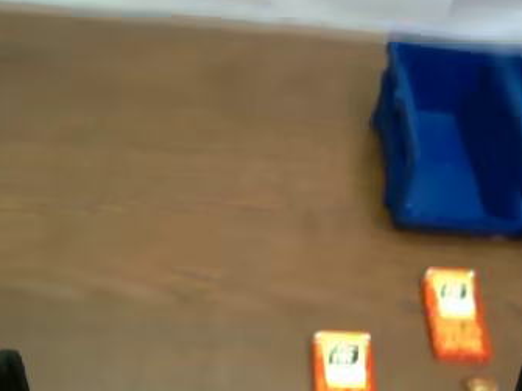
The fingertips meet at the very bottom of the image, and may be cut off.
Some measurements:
How much approach distance remains between the fingertips and the orange box at (342, 348)? -> 7.3in
If I wanted my jaws lined up with the orange box at (342, 348), how far would I slide sideways? -> 1.6in right
